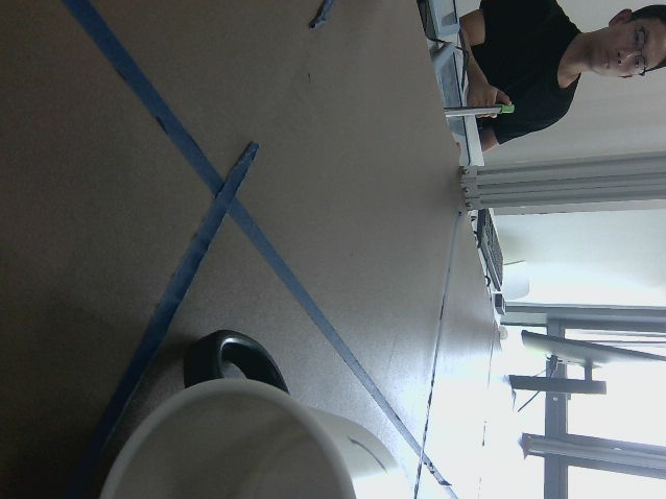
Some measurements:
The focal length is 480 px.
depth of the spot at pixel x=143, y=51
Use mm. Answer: about 191 millimetres
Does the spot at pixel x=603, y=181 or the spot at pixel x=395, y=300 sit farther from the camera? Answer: the spot at pixel x=603, y=181
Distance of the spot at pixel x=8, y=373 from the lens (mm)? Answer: about 142 millimetres
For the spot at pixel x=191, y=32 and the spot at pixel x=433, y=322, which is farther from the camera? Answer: the spot at pixel x=433, y=322
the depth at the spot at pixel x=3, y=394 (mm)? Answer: about 141 millimetres
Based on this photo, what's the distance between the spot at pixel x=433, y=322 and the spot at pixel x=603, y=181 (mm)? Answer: about 292 millimetres
